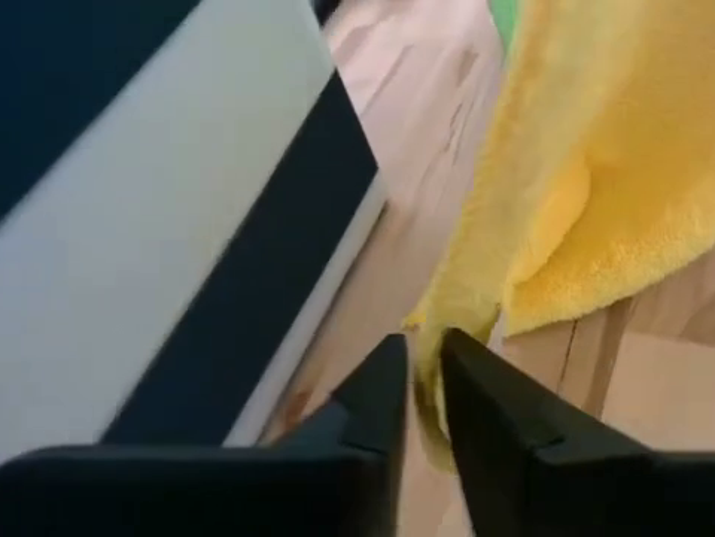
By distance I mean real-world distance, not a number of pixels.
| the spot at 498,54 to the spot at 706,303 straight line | 23.5 centimetres |
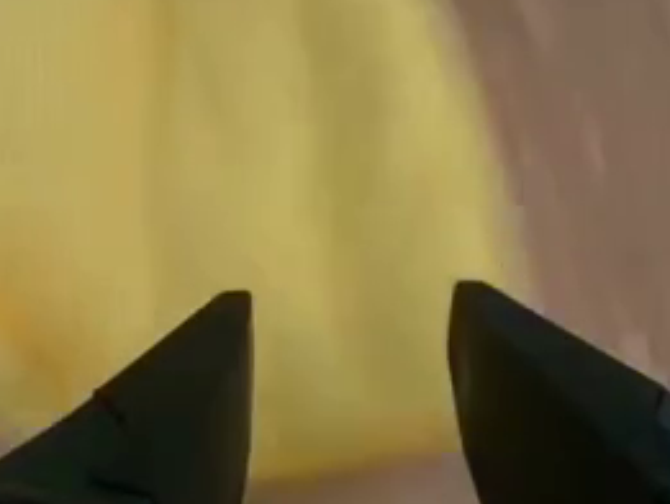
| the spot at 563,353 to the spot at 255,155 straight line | 7.2 centimetres |
